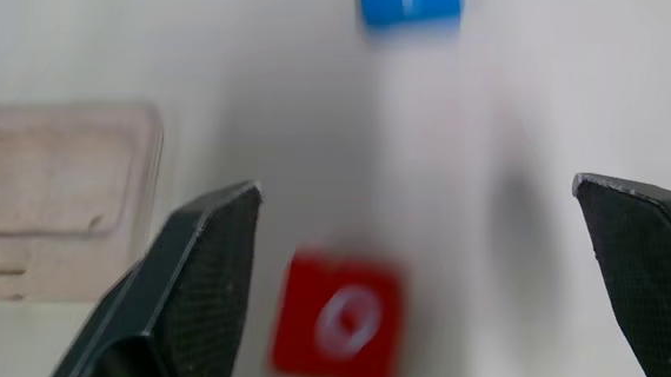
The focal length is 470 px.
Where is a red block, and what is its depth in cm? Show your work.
Pixel: (343, 304)
Endpoints: (283, 307), (400, 332)
Size in pixels = sqrt((400 - 283)^2 + (332 - 307)^2) = 120 px
Real size ≈ 3.0 cm
Depth = focal length * real size / size in pixels = 470 * 3.0 / 120 = 11.8 cm
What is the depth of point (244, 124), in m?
0.145
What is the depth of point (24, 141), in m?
0.150
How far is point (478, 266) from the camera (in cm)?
12.1
